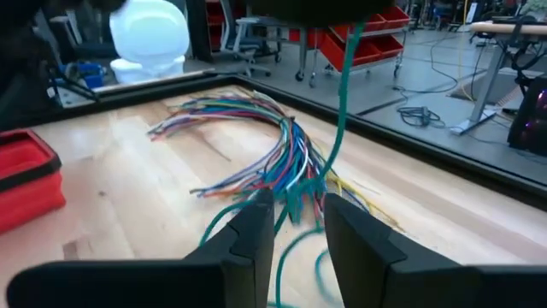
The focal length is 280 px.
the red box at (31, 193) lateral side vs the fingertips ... left
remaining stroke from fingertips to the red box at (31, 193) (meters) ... 0.118
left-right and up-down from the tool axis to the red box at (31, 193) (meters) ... left by 0.226, down by 0.061
